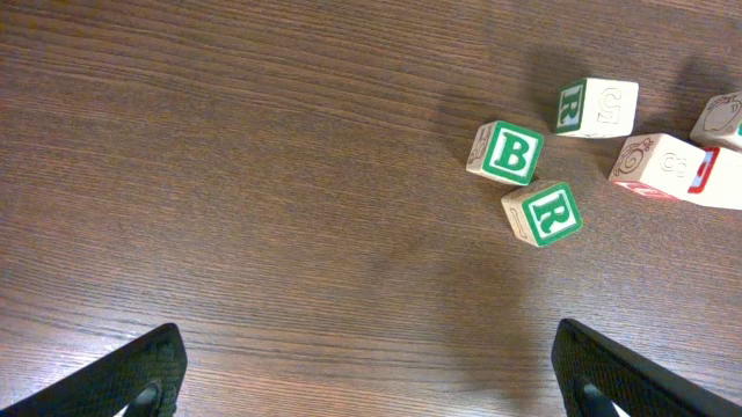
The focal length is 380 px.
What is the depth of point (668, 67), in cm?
24.2
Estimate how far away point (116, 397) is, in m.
0.070
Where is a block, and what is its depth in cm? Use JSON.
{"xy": [506, 150], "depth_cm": 21.2}
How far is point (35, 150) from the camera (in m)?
0.231
